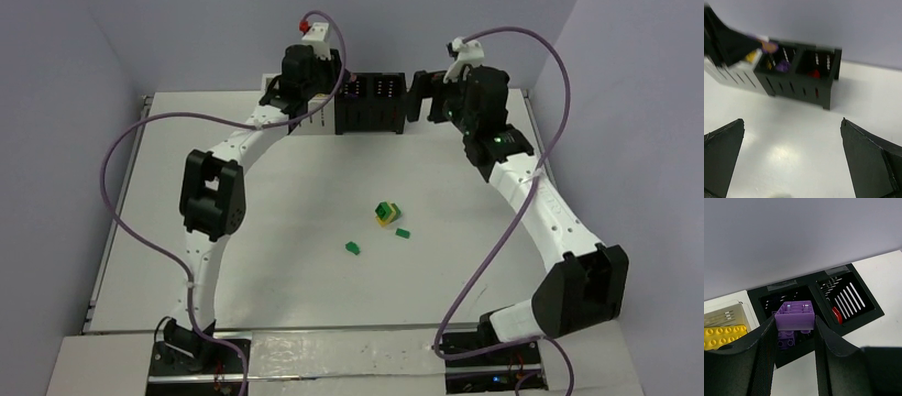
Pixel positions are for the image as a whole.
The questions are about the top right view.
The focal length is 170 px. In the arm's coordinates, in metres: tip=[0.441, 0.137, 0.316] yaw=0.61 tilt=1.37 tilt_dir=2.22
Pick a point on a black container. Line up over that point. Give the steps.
Black container: at (799, 88)
Going straight down, the gripper lands at: (816, 166)
Gap right in the image ≈ -0.026 m
Gap up in the image ≈ 0.161 m
Image right, in the arm's axes = (cos(yaw), sin(yaw)) = (cos(0.61), sin(0.61)) = (0.820, 0.573)
Image up, in the arm's axes = (-sin(yaw), cos(yaw)) = (-0.573, 0.820)
Move = gap right · image right + gap up · image up = -0.026 · (0.820, 0.573) + 0.161 · (-0.573, 0.820) = (-0.114, 0.117) m
New position = tip + move = (0.441, 0.137) + (-0.114, 0.117) = (0.327, 0.254) m
Distance to move = √((-0.114)² + 0.117²) = 0.163 m
Lined up to begin with (within 0.02 m)? 0.163 ≥ 0.02, so no
